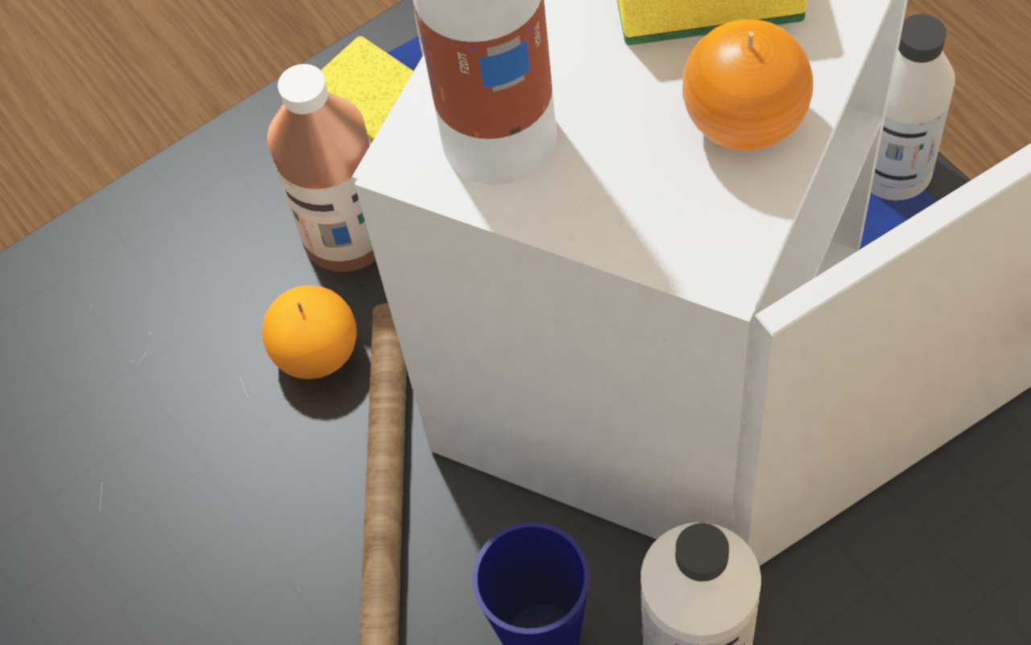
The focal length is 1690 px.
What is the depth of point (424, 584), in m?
1.103
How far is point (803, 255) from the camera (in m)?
1.008
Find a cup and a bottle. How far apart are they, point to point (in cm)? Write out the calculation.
Cup: pixel (532, 584), depth ~ 106.3 cm
Bottle: pixel (914, 110), depth ~ 112.3 cm
Difference across the image ~ 39.8 cm
Depth difference = 112.3 - 106.3 = 6.0 cm
Total distance = sqrt(difference across the image**2 + depth difference**2) = sqrt(39.8**2 + 6.0**2) = 40.2 cm
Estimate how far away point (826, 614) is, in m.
1.072
